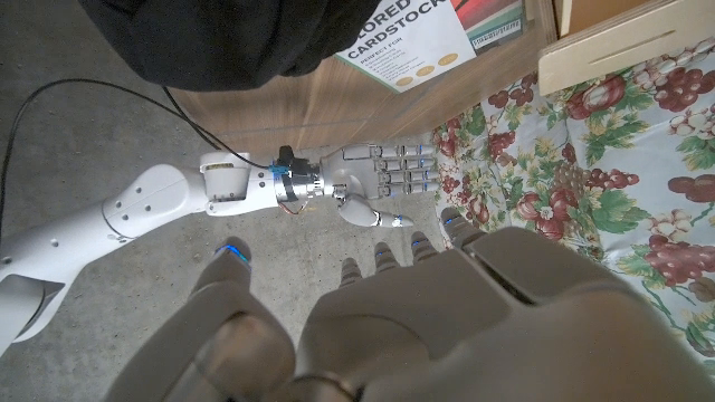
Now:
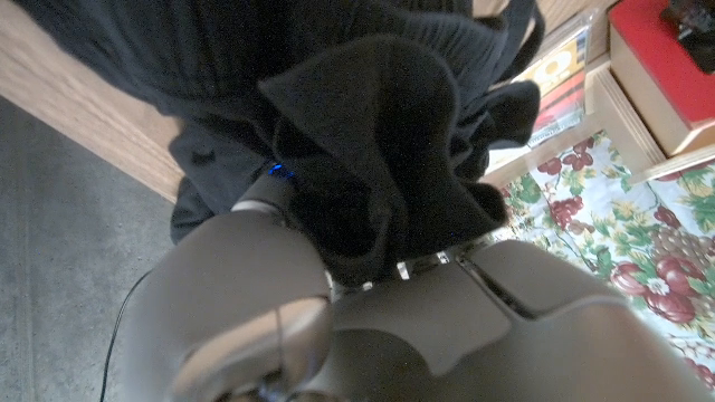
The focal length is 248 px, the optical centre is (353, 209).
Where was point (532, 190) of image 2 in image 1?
[479, 122]
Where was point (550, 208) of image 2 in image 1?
[489, 140]
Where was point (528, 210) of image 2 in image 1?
[472, 142]
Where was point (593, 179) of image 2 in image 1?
[529, 115]
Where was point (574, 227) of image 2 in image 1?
[503, 159]
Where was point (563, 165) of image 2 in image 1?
[509, 99]
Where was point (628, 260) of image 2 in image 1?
[533, 191]
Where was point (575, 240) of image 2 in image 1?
[500, 171]
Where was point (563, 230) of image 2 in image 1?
[493, 162]
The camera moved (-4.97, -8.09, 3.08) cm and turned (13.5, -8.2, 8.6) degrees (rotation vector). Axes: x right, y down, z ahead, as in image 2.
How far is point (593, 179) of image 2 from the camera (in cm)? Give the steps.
Match in image 1: (529, 115)
Lens distortion: small, but non-square pixels can throw off triangulation
Estimated depth ≈ 58.0 cm
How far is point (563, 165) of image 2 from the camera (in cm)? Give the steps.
Match in image 1: (509, 99)
Lens distortion: small, but non-square pixels can throw off triangulation
Estimated depth ≈ 62.9 cm
